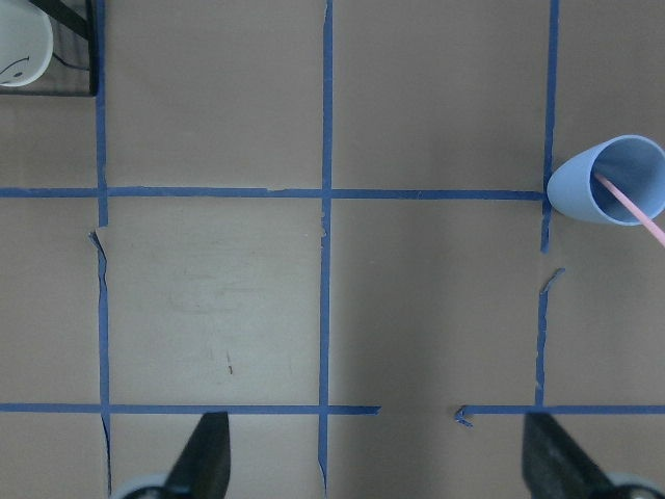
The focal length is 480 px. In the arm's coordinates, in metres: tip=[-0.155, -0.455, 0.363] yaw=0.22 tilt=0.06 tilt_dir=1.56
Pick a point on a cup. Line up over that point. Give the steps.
Cup: pixel (631, 160)
Where the gripper would land: (342, 287)
Error right in the picture: about 0.270 m
Error up in the picture: about 0.125 m
Picture right, in the arm's axes = (cos(yaw), sin(yaw)) = (cos(0.22), sin(0.22)) = (0.976, 0.218)
Picture up, in the arm's axes = (-sin(yaw), cos(yaw)) = (-0.218, 0.976)
Move = error right * picture right + error up * picture up = 0.270 * (0.976, 0.218) + 0.125 * (-0.218, 0.976) = (0.236, 0.181) m
Target = tip + move = (-0.155, -0.455) + (0.236, 0.181) = (0.081, -0.274) m
Length of the move = sqrt(0.236^2 + 0.181^2) = 0.297 m
Lined up to begin with (within 0.02 m)? 0.297 >= 0.02, so no
